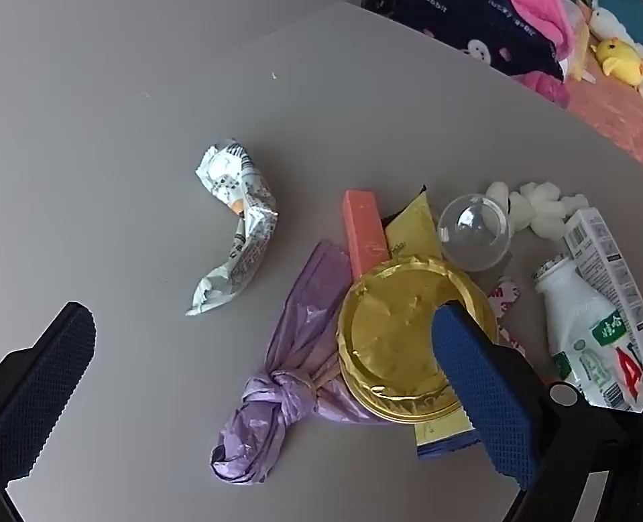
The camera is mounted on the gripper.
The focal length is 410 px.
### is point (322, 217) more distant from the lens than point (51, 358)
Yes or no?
Yes

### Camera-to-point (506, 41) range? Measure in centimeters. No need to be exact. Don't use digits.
Forty-nine centimetres

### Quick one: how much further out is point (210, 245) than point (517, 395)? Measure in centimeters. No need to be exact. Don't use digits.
Eighteen centimetres

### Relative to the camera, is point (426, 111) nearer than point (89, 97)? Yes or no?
No

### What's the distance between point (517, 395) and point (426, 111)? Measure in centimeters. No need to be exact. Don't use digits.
Thirty-three centimetres

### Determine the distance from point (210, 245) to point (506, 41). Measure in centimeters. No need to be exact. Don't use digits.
Fifty-one centimetres

